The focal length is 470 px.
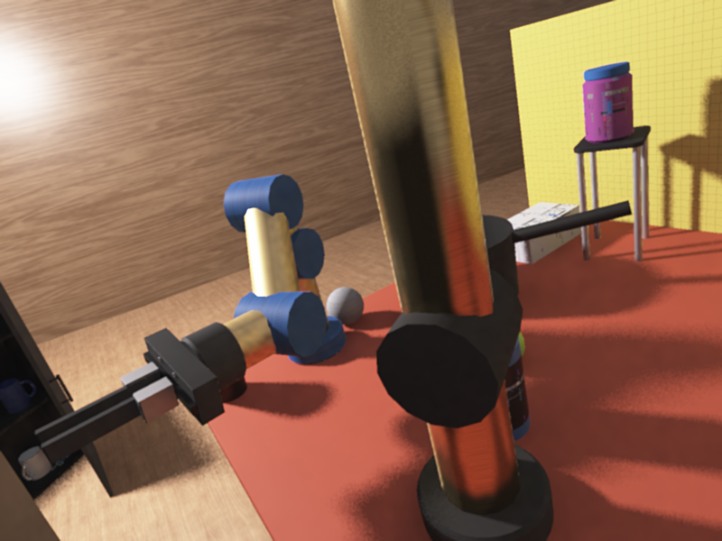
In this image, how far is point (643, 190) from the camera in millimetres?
847

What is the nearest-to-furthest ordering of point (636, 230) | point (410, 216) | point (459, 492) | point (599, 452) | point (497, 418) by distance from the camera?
point (410, 216)
point (497, 418)
point (459, 492)
point (599, 452)
point (636, 230)

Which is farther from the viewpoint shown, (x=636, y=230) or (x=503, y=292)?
(x=636, y=230)

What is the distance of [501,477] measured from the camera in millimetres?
389

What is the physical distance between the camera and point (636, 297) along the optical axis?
70.9 cm

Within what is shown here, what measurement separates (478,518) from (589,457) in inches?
5.83

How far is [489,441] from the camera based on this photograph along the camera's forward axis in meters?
0.372

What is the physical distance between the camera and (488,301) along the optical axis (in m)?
0.340

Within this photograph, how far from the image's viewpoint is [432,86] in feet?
0.899

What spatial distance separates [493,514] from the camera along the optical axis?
1.308 ft

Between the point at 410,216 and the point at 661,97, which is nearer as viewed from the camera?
the point at 410,216

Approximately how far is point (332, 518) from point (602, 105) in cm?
70.3

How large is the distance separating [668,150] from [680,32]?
0.629ft

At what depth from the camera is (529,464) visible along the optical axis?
43.6cm

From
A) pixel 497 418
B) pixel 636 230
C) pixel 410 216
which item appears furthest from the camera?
pixel 636 230

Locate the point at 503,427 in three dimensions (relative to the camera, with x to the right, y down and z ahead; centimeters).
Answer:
(11.3, 12.5, 37.7)

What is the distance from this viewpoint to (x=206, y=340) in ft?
1.652

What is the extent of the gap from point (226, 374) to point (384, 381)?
21.8 centimetres

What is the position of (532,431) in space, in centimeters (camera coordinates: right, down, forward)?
(18.7, 17.6, 51.8)

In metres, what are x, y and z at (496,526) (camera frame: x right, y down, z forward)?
(0.111, 0.209, 0.388)

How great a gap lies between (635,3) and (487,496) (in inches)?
32.93

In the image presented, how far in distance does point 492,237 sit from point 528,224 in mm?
103

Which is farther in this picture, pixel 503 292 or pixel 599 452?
pixel 599 452
